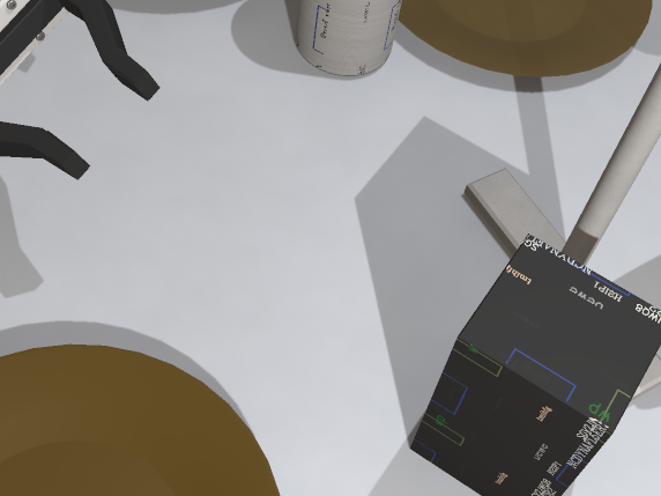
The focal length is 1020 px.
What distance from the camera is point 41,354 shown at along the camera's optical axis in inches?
20.32

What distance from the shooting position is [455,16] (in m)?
0.709

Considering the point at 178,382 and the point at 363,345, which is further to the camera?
the point at 363,345

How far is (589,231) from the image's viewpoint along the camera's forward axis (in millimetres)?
541

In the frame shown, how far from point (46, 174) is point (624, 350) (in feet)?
1.154

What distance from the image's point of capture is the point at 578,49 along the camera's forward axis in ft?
2.272

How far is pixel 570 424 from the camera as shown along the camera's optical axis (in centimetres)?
42.6

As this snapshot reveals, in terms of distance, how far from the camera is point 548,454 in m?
0.454

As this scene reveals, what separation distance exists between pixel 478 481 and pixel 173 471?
6.01 inches

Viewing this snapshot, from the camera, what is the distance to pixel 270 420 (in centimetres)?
53.3

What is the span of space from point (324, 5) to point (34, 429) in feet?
0.989

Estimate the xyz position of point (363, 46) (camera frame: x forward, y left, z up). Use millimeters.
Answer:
(646, -21, 128)

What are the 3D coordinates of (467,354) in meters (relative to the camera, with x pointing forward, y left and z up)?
(0.434, -0.059, -0.045)

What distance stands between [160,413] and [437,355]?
155 mm

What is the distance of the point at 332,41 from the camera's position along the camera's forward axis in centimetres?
64.3
